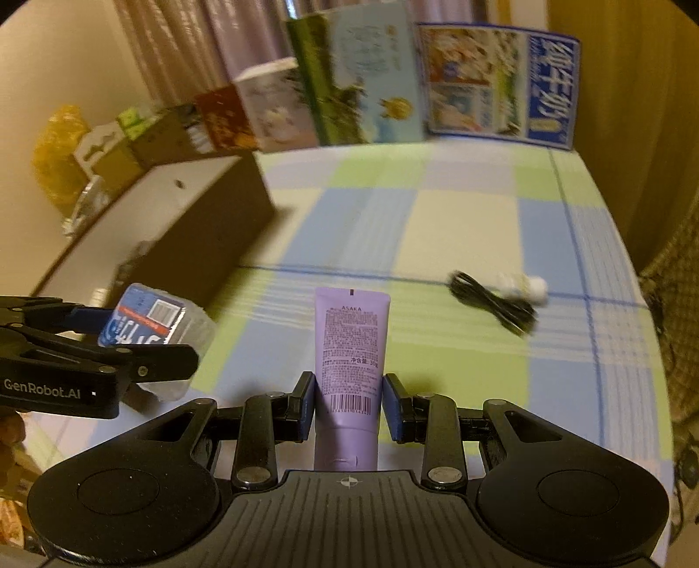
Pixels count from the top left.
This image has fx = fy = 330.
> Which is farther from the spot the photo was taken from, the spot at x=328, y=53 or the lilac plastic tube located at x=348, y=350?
the spot at x=328, y=53
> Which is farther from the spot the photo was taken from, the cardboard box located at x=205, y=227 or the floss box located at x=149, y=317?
the cardboard box
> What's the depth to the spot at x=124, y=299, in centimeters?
18.2 cm
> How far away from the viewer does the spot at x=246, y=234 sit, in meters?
0.420 m
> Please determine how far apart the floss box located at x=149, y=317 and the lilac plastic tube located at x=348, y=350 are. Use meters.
0.122 m
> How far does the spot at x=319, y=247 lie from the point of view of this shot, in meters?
0.411 m
